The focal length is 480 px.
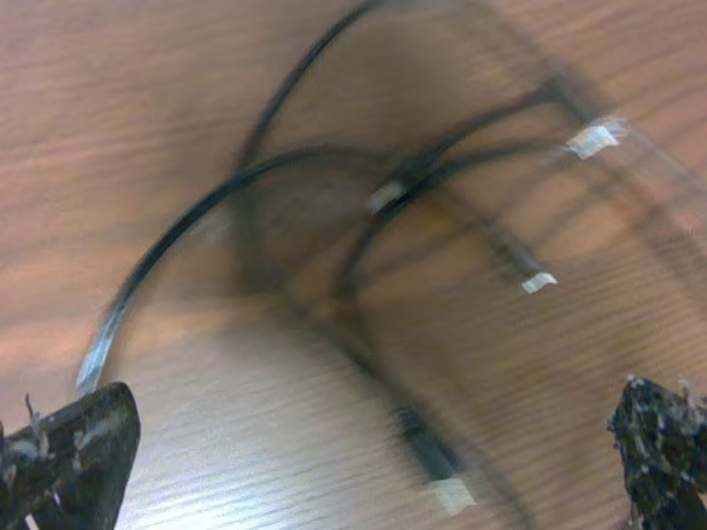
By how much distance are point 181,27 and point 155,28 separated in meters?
0.011

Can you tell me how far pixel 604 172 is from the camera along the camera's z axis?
227mm

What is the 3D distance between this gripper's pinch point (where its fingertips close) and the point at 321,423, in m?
0.101

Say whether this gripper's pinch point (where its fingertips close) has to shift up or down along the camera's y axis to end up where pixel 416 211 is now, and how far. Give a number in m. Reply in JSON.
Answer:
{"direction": "up", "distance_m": 0.058}

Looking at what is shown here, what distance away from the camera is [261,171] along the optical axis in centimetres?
20.4

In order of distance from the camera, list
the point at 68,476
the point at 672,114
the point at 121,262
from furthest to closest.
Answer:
the point at 672,114 > the point at 121,262 > the point at 68,476

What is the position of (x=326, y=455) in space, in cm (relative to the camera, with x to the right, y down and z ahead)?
(-1.1, 7.5, 18.9)

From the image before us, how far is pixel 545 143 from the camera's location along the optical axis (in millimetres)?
225

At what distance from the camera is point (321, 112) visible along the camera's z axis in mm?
212

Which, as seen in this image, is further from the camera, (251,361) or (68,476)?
(251,361)

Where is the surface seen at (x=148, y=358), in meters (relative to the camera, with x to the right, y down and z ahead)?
(-0.079, 0.036, 0.186)

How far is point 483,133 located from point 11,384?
21.9 centimetres

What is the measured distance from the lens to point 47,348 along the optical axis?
18.2 centimetres

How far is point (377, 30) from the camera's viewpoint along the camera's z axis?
223 mm

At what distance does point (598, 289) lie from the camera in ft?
0.710

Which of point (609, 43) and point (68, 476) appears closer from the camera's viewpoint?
point (68, 476)

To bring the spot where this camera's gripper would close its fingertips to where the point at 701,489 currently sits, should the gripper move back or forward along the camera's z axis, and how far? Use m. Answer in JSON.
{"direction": "back", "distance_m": 0.024}

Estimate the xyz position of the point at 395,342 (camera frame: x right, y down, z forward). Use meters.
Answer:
(0.018, 0.032, 0.200)

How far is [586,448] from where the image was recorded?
203 mm

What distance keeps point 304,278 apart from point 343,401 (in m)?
0.052

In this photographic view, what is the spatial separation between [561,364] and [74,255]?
207mm

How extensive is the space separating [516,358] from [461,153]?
9.5 centimetres

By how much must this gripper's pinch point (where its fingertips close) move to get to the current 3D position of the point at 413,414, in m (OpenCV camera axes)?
(0.022, 0.027, 0.101)

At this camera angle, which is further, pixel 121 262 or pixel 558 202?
pixel 558 202

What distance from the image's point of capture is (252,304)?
0.195 metres

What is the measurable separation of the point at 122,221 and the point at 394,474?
0.488ft

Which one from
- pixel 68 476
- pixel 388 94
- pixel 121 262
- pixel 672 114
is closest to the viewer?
pixel 68 476
